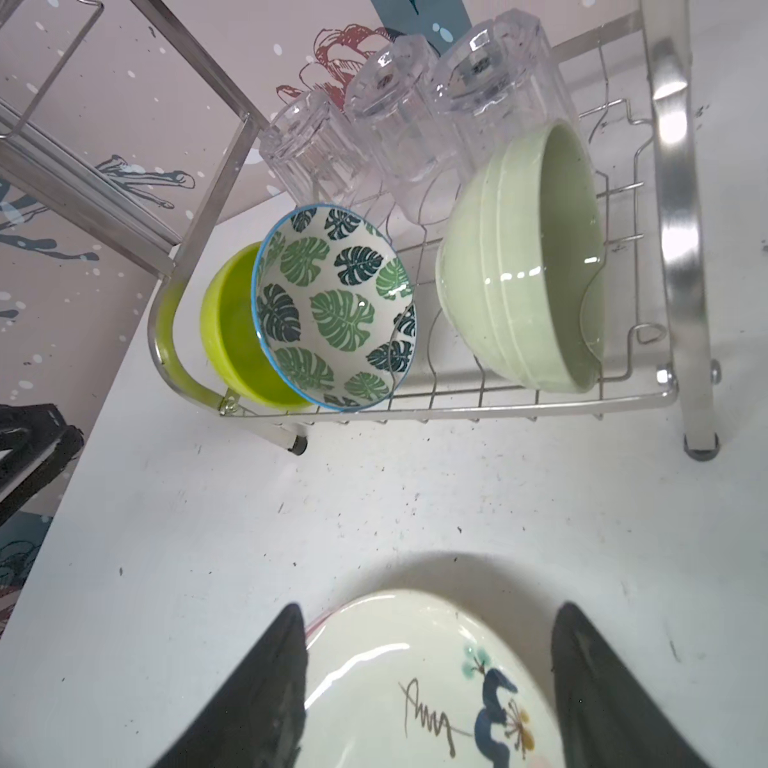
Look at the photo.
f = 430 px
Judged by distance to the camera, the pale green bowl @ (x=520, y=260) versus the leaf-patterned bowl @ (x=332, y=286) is closer.
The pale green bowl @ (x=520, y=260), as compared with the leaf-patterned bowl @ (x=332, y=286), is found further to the right in the image.
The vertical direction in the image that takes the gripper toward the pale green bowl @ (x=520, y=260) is up.
